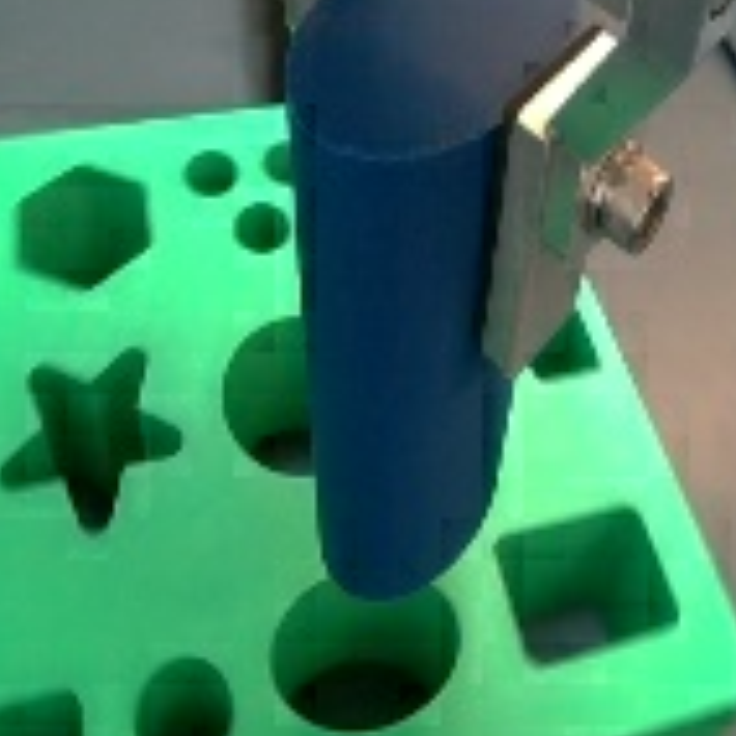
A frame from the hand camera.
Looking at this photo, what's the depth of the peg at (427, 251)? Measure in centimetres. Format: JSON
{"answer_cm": 11.8}
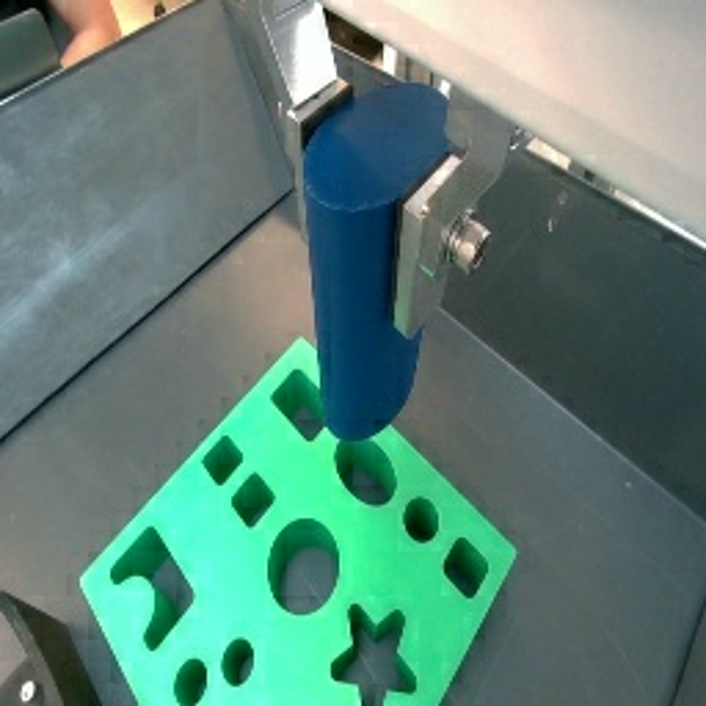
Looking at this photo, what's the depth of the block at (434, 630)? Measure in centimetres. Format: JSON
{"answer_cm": 29.2}
